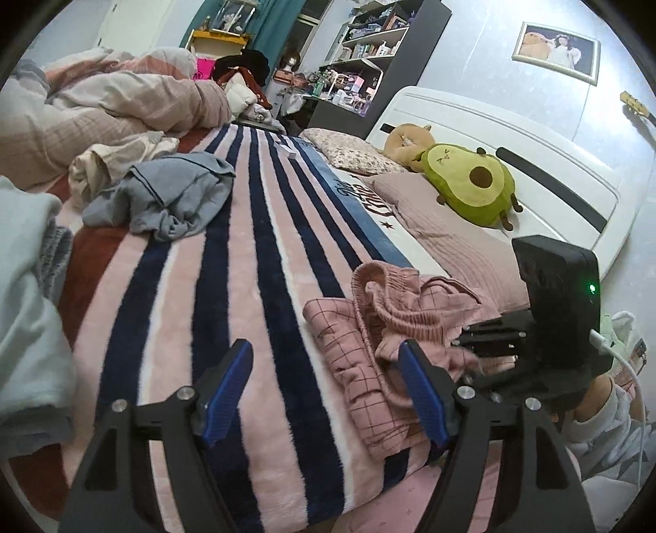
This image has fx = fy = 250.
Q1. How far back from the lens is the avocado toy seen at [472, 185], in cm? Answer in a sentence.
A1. The z-distance from the camera to the avocado toy seen at [472, 185] is 69.2 cm.

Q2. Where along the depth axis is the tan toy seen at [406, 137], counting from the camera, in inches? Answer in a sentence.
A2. The tan toy seen at [406, 137] appears at a camera distance of 42.3 in.

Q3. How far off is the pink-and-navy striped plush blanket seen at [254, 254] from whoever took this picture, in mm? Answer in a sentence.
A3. The range from the camera to the pink-and-navy striped plush blanket seen at [254, 254] is 308 mm.

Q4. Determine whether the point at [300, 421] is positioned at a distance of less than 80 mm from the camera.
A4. no

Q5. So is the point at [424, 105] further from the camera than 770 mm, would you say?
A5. yes

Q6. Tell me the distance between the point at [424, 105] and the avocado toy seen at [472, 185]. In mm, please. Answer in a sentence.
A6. The distance of the point at [424, 105] from the avocado toy seen at [472, 185] is about 771 mm.

